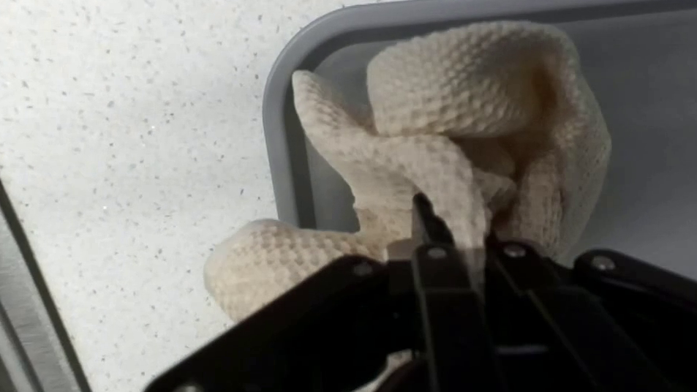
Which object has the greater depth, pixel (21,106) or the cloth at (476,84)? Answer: pixel (21,106)
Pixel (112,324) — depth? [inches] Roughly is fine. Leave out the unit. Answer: 14
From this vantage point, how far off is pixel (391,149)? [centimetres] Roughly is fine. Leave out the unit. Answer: 16
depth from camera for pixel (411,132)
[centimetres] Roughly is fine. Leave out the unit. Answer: 16
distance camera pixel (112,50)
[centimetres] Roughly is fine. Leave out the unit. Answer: 28
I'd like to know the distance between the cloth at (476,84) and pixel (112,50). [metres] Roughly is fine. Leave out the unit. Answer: 0.21
